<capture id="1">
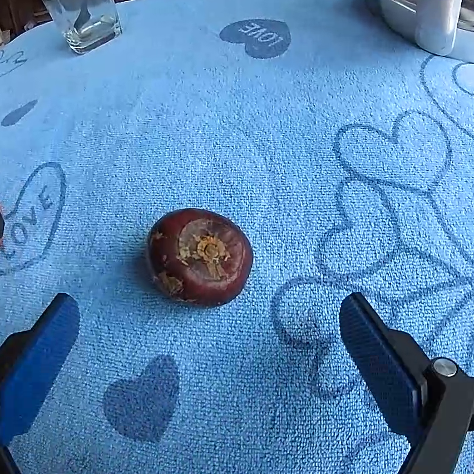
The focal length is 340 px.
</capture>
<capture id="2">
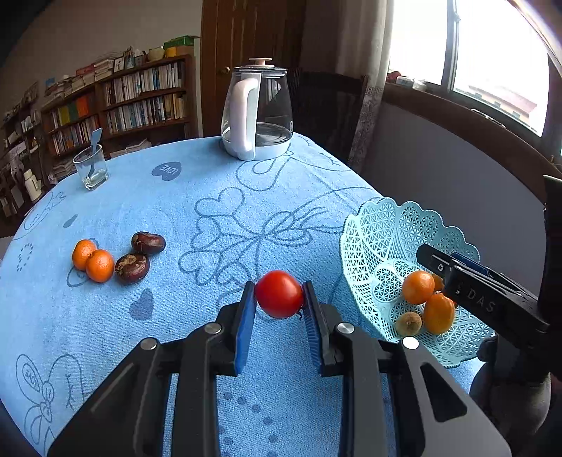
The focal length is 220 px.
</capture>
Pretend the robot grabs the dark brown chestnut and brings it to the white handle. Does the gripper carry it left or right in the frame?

Right.

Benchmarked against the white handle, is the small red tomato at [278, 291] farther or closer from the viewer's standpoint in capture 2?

Closer.

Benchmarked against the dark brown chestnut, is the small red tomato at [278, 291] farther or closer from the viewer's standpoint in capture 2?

Closer.

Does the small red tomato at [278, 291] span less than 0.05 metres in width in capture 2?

Yes.

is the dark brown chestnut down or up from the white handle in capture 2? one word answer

Down.

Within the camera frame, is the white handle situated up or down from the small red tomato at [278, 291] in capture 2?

Up.

